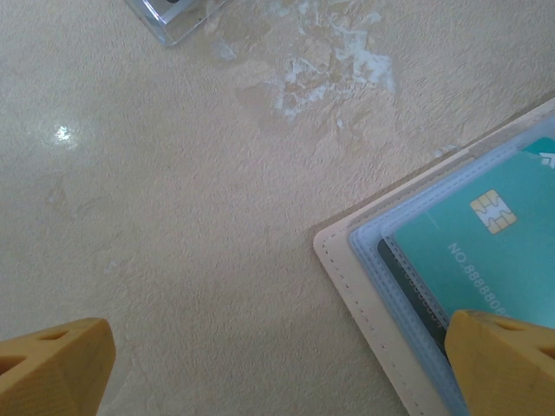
Q1. what is distance of the spot at [311, 228] to the camera
In cm, please. Return JSON.
A1. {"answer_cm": 11.4}

Q2. distance camera the spot at [105, 53]
In cm, please. Return JSON.
A2. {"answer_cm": 13.1}

Q3. Along the viewing direction, how far away is the spot at [554, 265]? In cm, please. Return JSON.
A3. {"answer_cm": 9.3}

Q4. Tell me the distance between the spot at [473, 393] and the spot at [321, 317]. In cm, please. Return JSON.
A4. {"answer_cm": 4.5}

Q5. Distance of the spot at [508, 154] from the lens? In cm, please. Return JSON.
A5. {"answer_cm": 9.9}

Q6. For this photo, is the spot at [321, 317] or the spot at [473, 393] closer to the camera? Return JSON.
A6. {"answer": "spot at [473, 393]"}

